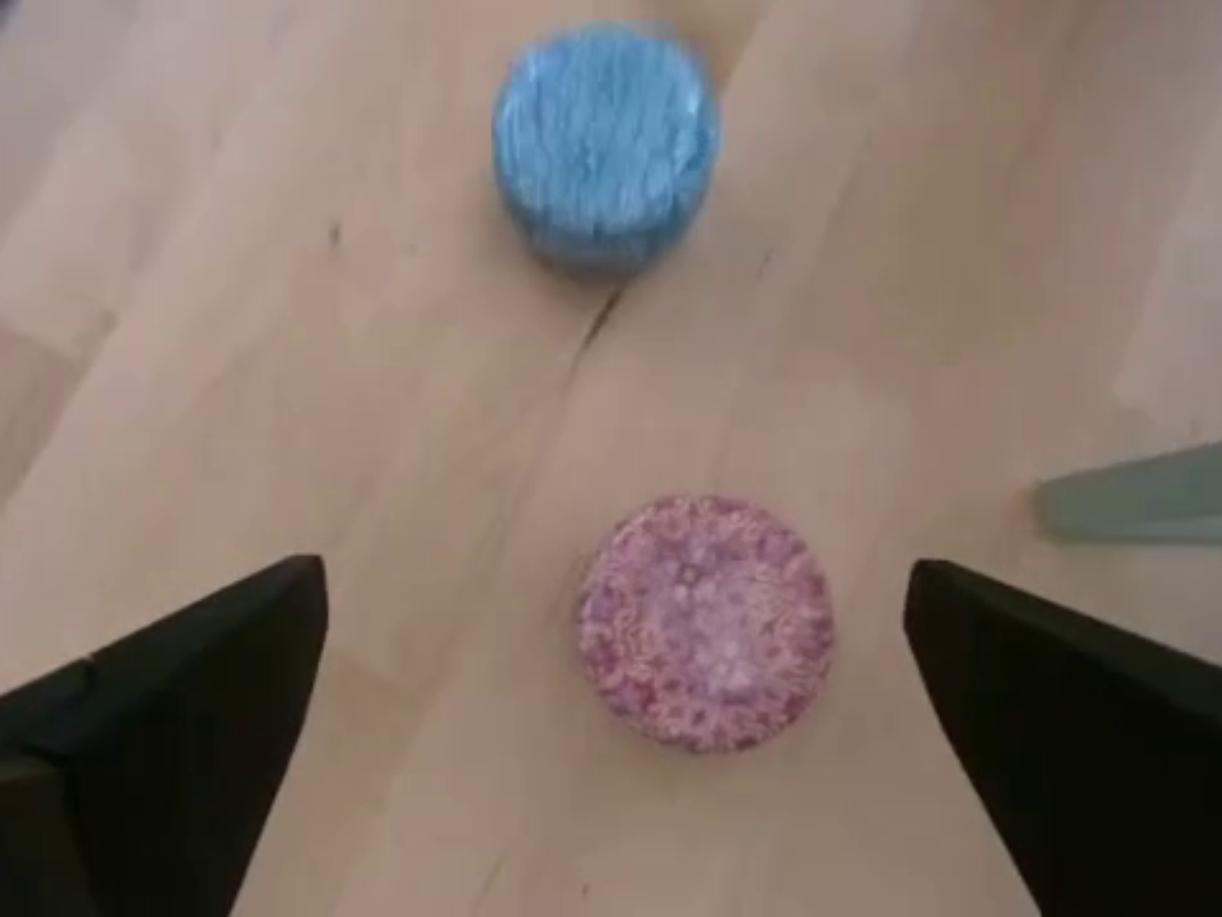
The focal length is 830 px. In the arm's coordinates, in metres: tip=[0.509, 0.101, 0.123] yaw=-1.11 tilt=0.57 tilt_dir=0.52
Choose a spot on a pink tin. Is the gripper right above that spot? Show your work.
Pink tin: pixel (706, 620)
Where the gripper would land: (608, 616)
Offset right in the picture ≈ 0.023 m
Offset up in the picture ≈ 0.000 m
Picture right, in the arm's axes = (cos(yaw), sin(yaw)) = (cos(-1.11), sin(-1.11)) = (0.445, -0.896)
Picture up, in the arm's axes = (-sin(yaw), cos(yaw)) = (0.896, 0.445)
Move = offset right × picture right + offset up × picture up = 0.023 × (0.445, -0.896) + 0.000 × (0.896, 0.445) = (0.010, -0.021) m
Target = tip + move = (0.509, 0.101) + (0.010, -0.021) = (0.519, 0.080) m
Distance to move = √(0.010² + (-0.021)²) = 0.023 m
Lined up (within 0.02 m)? 0.023 ≥ 0.02, so no
